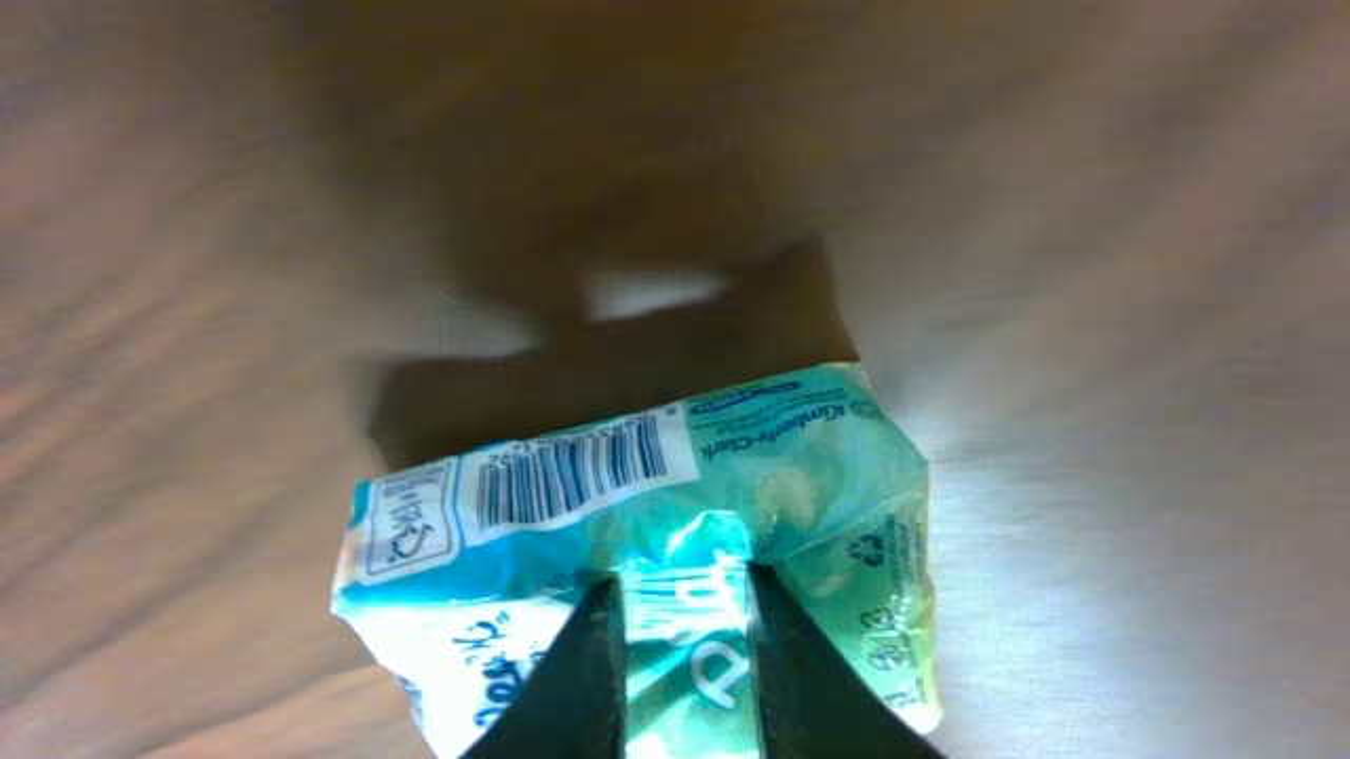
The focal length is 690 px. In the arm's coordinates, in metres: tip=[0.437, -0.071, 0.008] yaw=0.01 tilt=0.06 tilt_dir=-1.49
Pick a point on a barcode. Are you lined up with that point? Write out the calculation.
Barcode: at (541, 481)
Spot straight below the gripper: (667, 627)
Error right in the picture ≈ -0.017 m
Error up in the picture ≈ 0.021 m
Picture right, in the arm's axes = (cos(yaw), sin(yaw)) = (cos(0.01), sin(0.01)) = (1.000, 0.010)
Picture up, in the arm's axes = (-sin(yaw), cos(yaw)) = (-0.010, 1.000)
Move = error right × picture right + error up × picture up = -0.017 × (1.000, 0.010) + 0.021 × (-0.010, 1.000) = (-0.017, 0.021) m
New position = tip + move = (0.437, -0.071) + (-0.017, 0.021) = (0.420, -0.050) m
Distance to move = √((-0.017)² + 0.021²) = 0.027 m
Lined up (within 0.02 m)? 0.027 ≥ 0.02, so no
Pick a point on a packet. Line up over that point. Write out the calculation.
Packet: at (766, 473)
Spot straight below the gripper: (667, 627)
Error right in the picture ≈ 0.012 m
Error up in the picture ≈ 0.026 m
Picture right, in the arm's axes = (cos(yaw), sin(yaw)) = (cos(0.01), sin(0.01)) = (1.000, 0.010)
Picture up, in the arm's axes = (-sin(yaw), cos(yaw)) = (-0.010, 1.000)
Move = error right × picture right + error up × picture up = 0.012 × (1.000, 0.010) + 0.026 × (-0.010, 1.000) = (0.012, 0.026) m
New position = tip + move = (0.437, -0.071) + (0.012, 0.026) = (0.449, -0.045) m
Distance to move = √(0.012² + 0.026²) = 0.029 m
Lined up before the move (within 0.02 m)? 0.029 ≥ 0.02, so no
